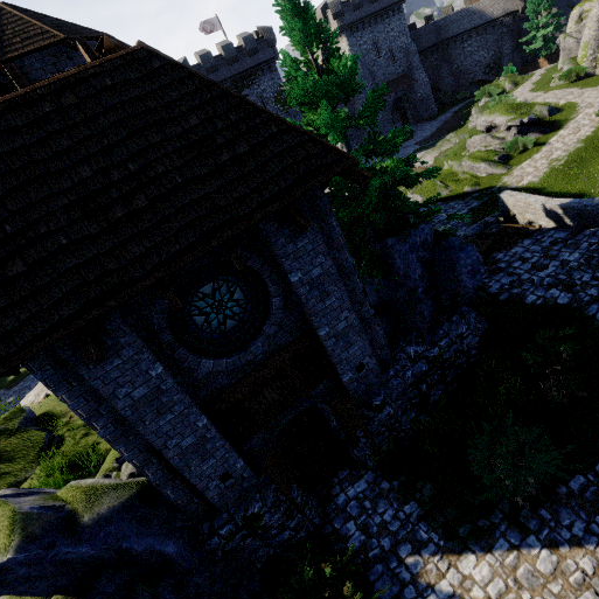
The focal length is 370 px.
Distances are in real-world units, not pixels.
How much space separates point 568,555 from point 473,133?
3608cm

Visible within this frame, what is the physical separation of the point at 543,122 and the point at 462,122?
2066 cm

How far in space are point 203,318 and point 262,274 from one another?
4.71 feet

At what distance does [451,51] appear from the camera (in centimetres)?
5107

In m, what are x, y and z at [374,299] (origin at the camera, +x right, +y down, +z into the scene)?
(2.24, -0.02, 10.86)

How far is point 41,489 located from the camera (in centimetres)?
911

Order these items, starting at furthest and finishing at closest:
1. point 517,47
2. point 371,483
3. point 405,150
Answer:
point 517,47 > point 405,150 > point 371,483

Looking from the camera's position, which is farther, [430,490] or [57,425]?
[57,425]

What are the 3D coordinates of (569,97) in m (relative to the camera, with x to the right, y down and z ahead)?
(19.44, -14.55, 25.06)

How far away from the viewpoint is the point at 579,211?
38.9 ft

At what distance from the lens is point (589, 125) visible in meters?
20.9

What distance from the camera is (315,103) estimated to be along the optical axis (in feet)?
31.7

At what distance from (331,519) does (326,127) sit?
10003 millimetres

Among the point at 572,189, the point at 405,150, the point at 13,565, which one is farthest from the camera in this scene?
the point at 405,150

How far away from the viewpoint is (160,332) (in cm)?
695

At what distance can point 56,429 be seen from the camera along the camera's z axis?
15283mm

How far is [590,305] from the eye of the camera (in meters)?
9.52

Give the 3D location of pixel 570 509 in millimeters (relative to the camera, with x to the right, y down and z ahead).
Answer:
(5756, 4438, 7649)

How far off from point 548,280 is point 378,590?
361 inches

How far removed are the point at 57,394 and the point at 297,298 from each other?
4.48 metres

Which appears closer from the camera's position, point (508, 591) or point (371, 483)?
point (508, 591)

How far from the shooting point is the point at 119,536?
7.64 meters

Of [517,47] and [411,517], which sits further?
[517,47]
